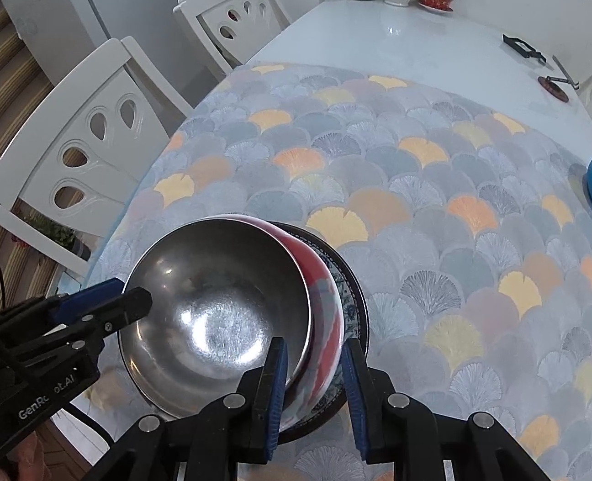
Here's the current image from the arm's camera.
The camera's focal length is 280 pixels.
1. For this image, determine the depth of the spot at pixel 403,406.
around 6.3 centimeters
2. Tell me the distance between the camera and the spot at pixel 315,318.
around 12.0 centimeters
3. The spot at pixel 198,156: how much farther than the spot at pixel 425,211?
around 6.8 centimeters
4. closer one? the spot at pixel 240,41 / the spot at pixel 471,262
the spot at pixel 471,262
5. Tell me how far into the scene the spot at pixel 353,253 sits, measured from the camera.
around 24.3 centimeters
